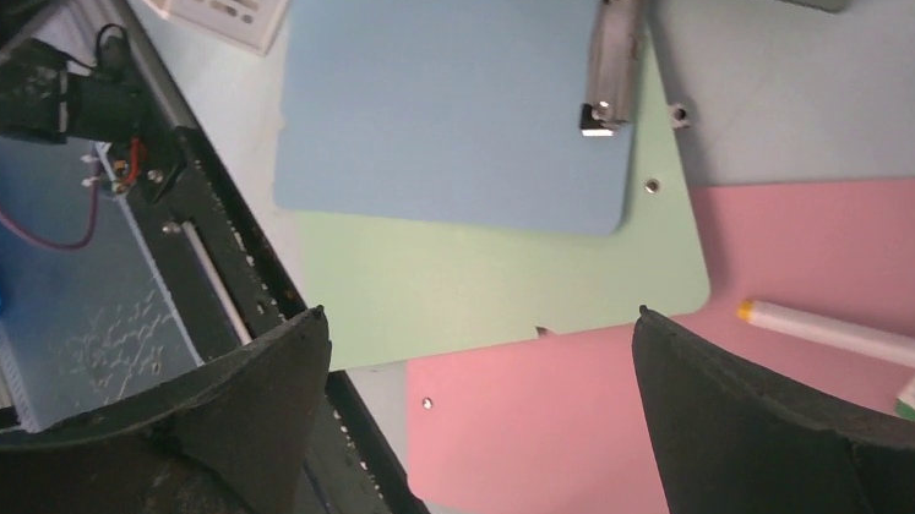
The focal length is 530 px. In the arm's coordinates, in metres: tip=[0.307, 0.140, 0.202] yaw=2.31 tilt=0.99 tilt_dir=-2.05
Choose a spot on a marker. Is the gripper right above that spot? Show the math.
Marker: at (872, 343)
Where the gripper would land: (627, 290)
Offset right in the picture ≈ 0.116 m
Offset up in the picture ≈ -0.022 m
Picture right, in the arm's axes = (cos(yaw), sin(yaw)) = (cos(2.31), sin(2.31)) = (-0.674, 0.739)
Picture up, in the arm's axes = (-sin(yaw), cos(yaw)) = (-0.739, -0.674)
Move = offset right × picture right + offset up × picture up = 0.116 × (-0.674, 0.739) + (-0.022) × (-0.739, -0.674) = (-0.062, 0.101) m
Target = tip + move = (0.307, 0.140) + (-0.062, 0.101) = (0.245, 0.241) m
Distance to move = √((-0.062)² + 0.101²) = 0.119 m
Lined up (within 0.02 m)? 0.119 ≥ 0.02, so no
